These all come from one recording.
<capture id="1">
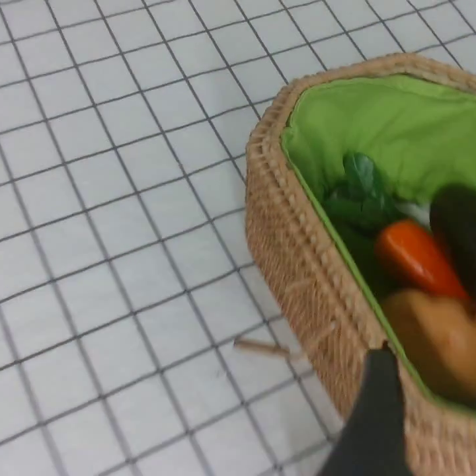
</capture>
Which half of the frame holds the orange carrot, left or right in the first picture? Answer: right
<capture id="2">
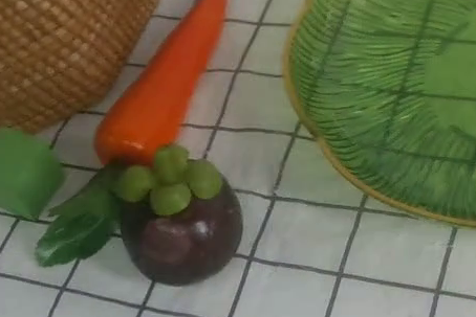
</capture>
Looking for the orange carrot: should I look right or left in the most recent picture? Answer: left
